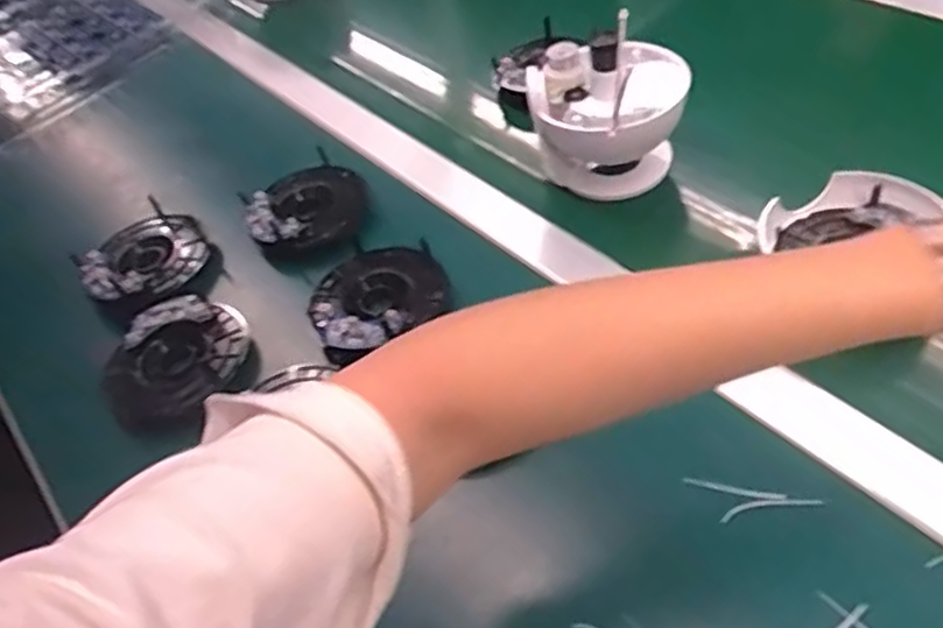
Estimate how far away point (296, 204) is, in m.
0.62
